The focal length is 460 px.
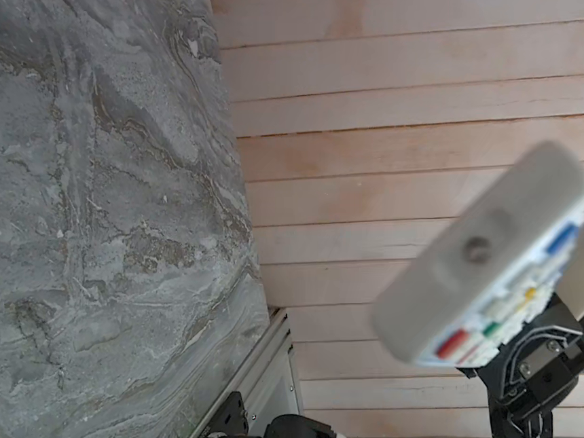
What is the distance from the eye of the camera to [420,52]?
0.68 meters

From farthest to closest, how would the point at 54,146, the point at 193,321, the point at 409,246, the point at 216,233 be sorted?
the point at 409,246, the point at 216,233, the point at 193,321, the point at 54,146

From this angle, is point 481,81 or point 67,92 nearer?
point 67,92

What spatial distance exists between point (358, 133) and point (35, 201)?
45.6cm

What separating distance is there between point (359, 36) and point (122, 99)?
1.156 ft

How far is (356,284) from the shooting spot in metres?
0.80

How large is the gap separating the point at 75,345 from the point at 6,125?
0.16 m

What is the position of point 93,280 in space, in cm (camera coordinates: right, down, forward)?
(-16.2, 5.3, 44.6)

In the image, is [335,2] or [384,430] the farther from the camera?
[384,430]

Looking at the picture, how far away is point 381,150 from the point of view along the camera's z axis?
0.73 meters

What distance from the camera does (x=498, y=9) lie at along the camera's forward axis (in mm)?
631

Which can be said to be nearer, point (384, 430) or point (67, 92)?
point (67, 92)

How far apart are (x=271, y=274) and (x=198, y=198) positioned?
0.27 m

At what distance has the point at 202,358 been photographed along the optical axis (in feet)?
1.93

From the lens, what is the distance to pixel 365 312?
81.1cm

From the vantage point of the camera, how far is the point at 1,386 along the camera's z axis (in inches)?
14.22

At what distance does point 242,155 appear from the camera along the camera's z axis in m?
0.80

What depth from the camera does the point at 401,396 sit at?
82.9cm

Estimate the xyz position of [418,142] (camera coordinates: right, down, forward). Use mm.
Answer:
(199, -111, 710)

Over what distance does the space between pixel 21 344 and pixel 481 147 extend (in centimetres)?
59.7

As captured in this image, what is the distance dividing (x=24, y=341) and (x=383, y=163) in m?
0.51

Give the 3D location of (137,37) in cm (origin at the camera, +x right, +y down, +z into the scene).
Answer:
(-14.1, -16.3, 53.8)

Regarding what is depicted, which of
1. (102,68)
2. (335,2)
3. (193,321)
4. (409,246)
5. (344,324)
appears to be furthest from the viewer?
(344,324)
